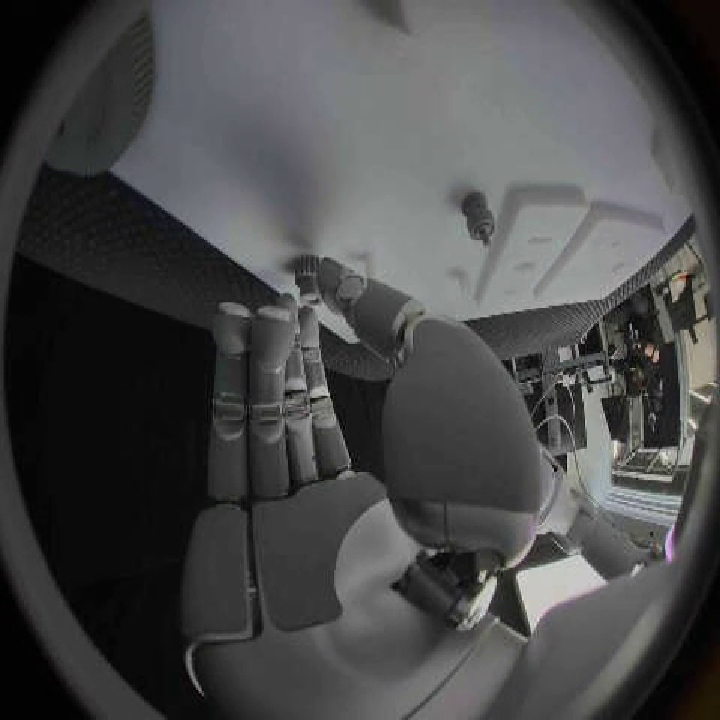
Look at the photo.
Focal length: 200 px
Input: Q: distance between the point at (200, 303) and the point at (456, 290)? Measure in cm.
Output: 23.7 cm
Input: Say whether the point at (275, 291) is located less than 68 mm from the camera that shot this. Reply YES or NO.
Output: NO
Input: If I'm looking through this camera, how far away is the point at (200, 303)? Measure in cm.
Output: 15.6 cm
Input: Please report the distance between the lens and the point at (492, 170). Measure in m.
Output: 0.062 m
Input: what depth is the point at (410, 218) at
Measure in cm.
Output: 9.5 cm
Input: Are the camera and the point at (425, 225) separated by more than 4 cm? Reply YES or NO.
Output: YES
